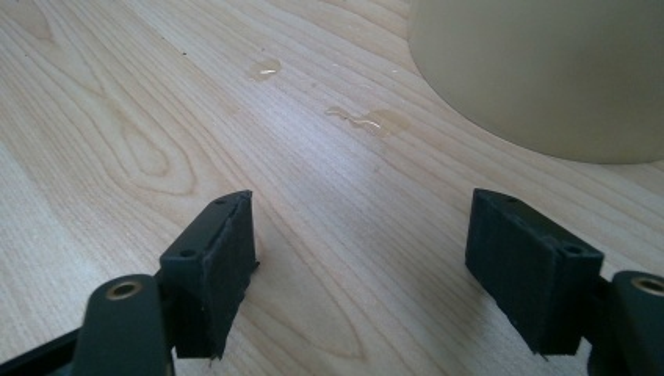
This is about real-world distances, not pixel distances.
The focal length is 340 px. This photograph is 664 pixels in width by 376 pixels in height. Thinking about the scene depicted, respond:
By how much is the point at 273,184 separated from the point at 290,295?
1.54 inches

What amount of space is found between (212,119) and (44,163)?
0.202ft

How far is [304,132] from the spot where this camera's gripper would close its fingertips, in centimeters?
3.9

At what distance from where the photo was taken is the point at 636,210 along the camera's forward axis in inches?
4.49

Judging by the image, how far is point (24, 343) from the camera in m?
0.093

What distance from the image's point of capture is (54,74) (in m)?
0.148

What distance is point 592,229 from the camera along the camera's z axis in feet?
0.363

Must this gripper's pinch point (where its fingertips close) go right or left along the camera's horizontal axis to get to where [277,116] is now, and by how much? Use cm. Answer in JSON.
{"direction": "left", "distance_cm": 3.0}

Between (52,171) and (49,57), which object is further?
(49,57)

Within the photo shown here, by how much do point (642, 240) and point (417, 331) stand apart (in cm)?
8.1

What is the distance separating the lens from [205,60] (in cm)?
15.2

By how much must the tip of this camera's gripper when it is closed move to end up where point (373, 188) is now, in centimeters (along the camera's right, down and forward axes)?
(0.6, -0.6, 0.6)

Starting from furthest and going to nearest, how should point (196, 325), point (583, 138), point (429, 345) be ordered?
point (583, 138) > point (429, 345) > point (196, 325)

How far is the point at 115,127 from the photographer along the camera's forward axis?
13.2 centimetres

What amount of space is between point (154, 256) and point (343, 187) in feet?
0.212

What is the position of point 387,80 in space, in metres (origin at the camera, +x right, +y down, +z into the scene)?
(0.024, -0.046, 0.145)

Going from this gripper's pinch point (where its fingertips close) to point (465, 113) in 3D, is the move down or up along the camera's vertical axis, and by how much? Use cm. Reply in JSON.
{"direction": "up", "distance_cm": 3.6}

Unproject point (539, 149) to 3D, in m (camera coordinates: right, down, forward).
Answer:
(0.077, -0.014, 0.125)

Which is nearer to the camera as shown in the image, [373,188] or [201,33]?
[373,188]

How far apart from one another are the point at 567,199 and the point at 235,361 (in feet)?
0.386

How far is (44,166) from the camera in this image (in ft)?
0.403

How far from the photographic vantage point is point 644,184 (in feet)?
0.392

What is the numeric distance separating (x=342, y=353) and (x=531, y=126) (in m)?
0.099

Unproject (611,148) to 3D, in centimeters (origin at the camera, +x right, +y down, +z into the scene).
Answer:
(9.7, -1.4, 11.7)

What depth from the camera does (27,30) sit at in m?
0.163

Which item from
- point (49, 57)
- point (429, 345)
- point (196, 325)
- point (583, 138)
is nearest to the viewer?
point (196, 325)

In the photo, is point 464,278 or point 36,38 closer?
point 464,278
